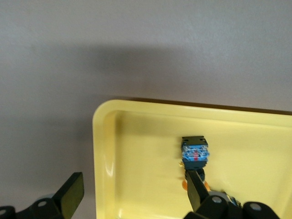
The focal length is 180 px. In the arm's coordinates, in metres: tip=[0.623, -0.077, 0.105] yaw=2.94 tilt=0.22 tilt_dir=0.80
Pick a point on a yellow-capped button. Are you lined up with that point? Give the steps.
Yellow-capped button: pixel (195, 151)
Going straight down, the gripper lands at: (147, 128)
Error right in the image ≈ 0.068 m
Error up in the image ≈ -0.022 m
Image right, in the arm's axes = (cos(yaw), sin(yaw)) = (cos(2.94), sin(2.94)) = (-0.980, 0.200)
Image up, in the arm's axes = (-sin(yaw), cos(yaw)) = (-0.200, -0.980)
Move = error right × image right + error up × image up = 0.068 × (-0.980, 0.200) + (-0.022) × (-0.200, -0.980) = (-0.062, 0.035) m
Goal = tip + move = (0.623, -0.077) + (-0.062, 0.035) = (0.561, -0.042) m
Length of the move = √((-0.062)² + 0.035²) = 0.071 m
Lined up (within 0.02 m)? 0.071 ≥ 0.02, so no
